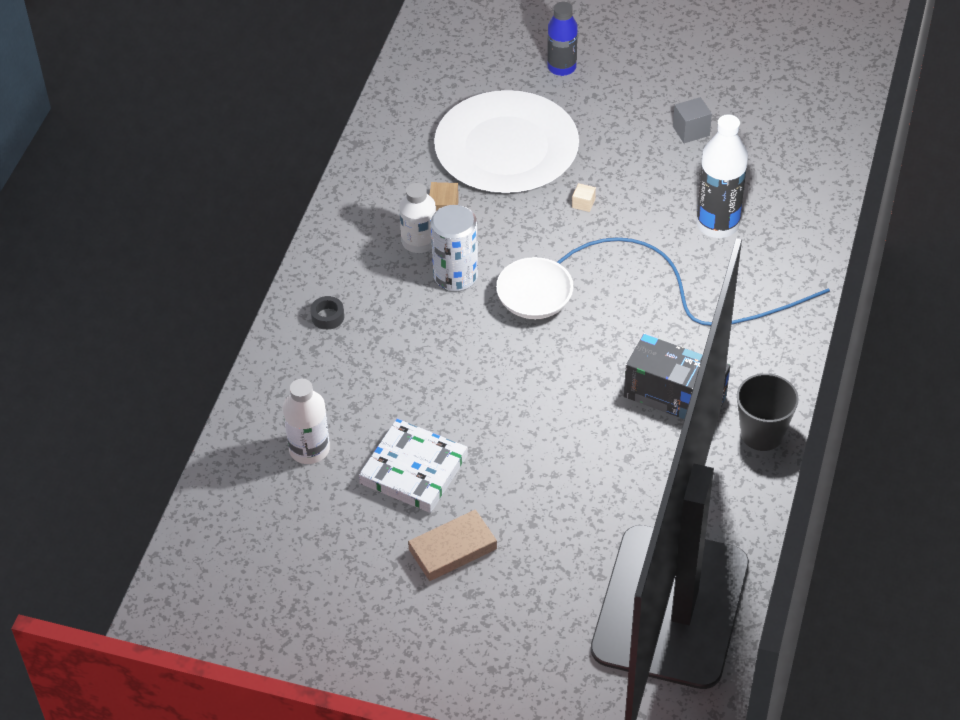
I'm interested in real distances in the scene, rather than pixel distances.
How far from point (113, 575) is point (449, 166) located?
3.788 feet

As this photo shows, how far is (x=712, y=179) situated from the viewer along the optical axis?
293.3 cm

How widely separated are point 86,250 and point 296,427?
1.718m

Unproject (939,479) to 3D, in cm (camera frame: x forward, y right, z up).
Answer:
(387.4, 88.3, -23.0)

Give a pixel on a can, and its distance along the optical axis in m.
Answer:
(454, 247), 2.884 m

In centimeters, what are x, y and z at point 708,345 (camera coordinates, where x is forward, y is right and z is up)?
(233.8, 26.5, 1.7)

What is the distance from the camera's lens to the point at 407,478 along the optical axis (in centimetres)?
272.3

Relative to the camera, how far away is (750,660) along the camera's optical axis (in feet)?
8.403

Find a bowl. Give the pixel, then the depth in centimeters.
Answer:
(534, 288), 295.8 centimeters

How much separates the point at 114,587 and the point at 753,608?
5.058 ft

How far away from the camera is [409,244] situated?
300.3 cm

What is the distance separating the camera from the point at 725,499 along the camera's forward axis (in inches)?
107.06

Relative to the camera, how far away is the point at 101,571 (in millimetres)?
3772

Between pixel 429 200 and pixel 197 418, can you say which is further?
pixel 197 418

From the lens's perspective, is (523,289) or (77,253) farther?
(77,253)

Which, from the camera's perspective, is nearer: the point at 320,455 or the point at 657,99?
the point at 320,455

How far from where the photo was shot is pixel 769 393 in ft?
9.088

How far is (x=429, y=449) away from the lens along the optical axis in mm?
2753

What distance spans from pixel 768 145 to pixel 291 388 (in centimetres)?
91.8
